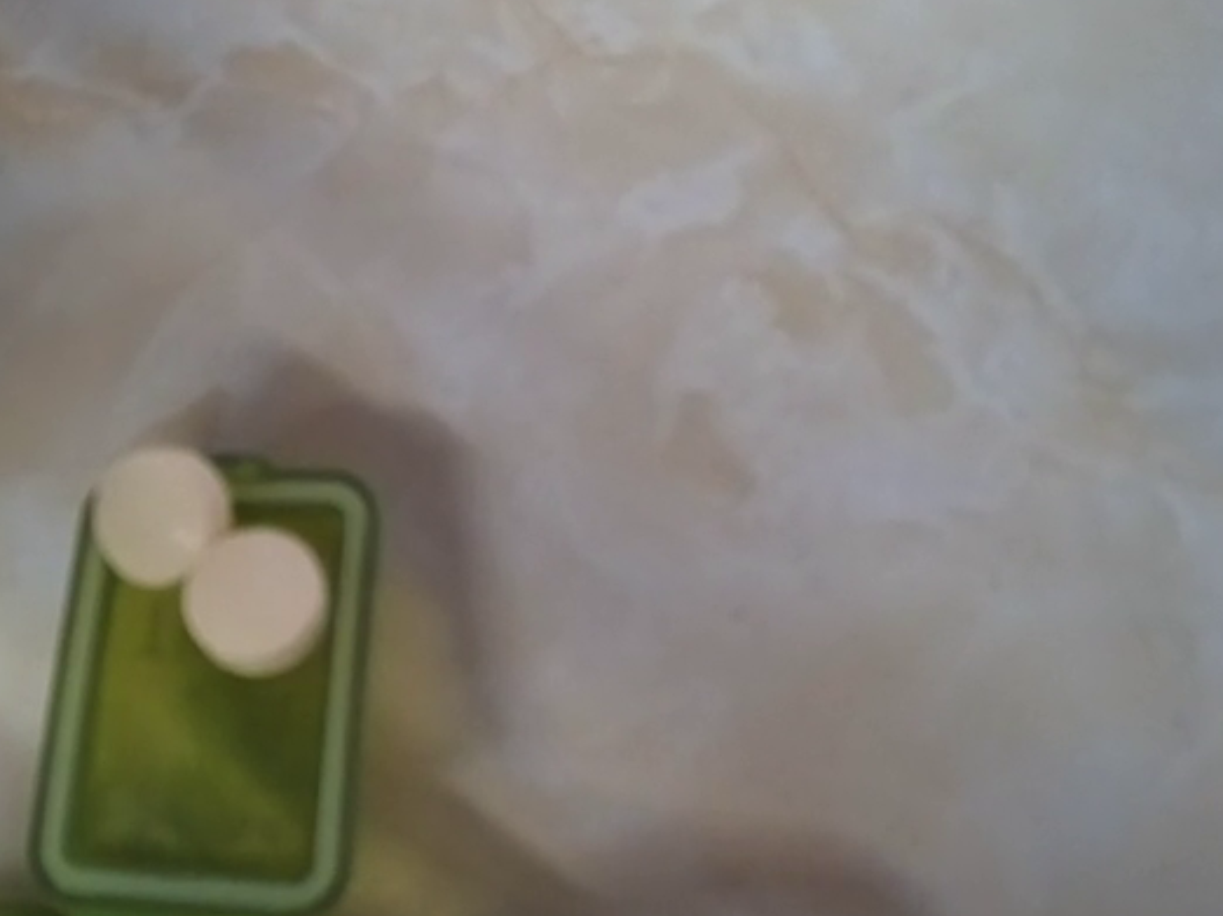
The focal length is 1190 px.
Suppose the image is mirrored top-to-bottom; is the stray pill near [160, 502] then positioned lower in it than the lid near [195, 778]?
yes
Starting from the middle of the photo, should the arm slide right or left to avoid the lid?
right
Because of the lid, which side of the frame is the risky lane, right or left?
left
